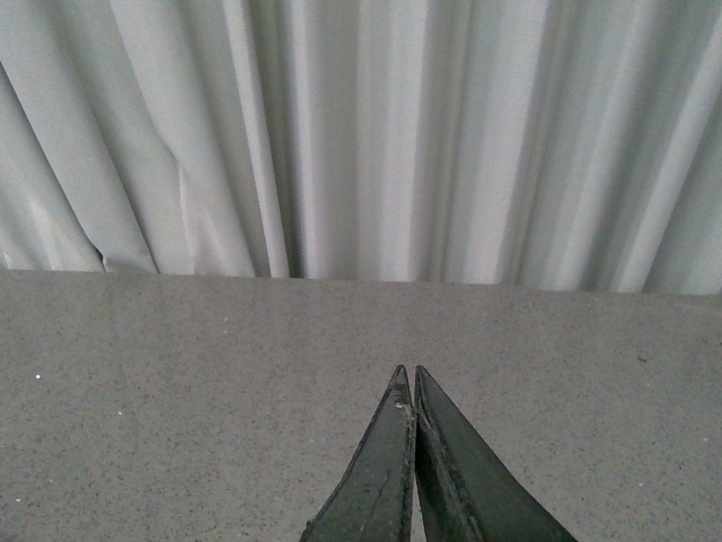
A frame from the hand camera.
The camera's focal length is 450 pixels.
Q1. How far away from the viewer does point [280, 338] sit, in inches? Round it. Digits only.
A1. 22

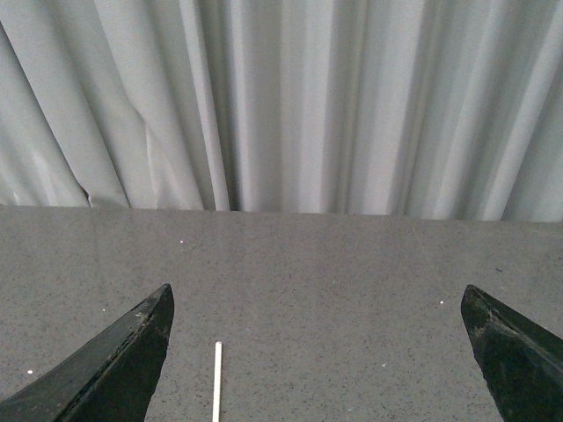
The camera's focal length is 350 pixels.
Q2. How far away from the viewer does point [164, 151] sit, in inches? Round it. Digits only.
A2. 25

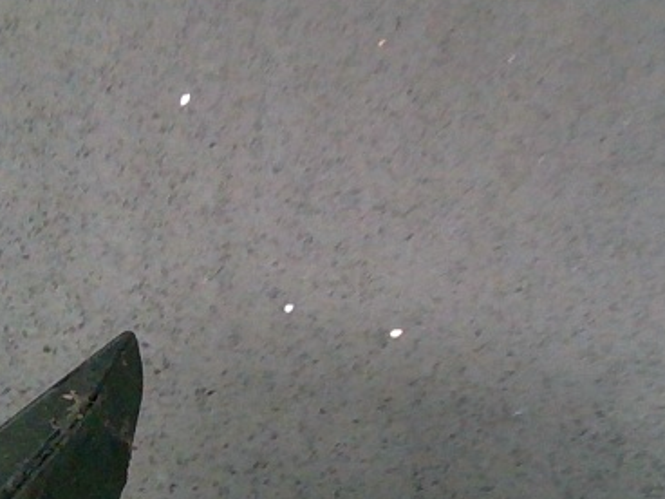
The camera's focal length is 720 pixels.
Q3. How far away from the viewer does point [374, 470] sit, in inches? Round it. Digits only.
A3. 11

